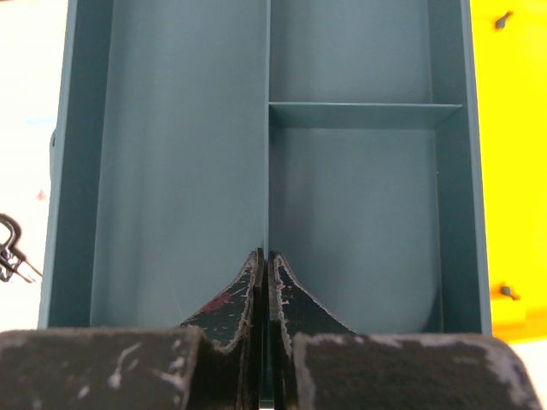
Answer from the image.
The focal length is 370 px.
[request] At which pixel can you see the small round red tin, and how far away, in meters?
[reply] Not in this picture.
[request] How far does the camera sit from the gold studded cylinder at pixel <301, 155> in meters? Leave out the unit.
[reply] Not found.
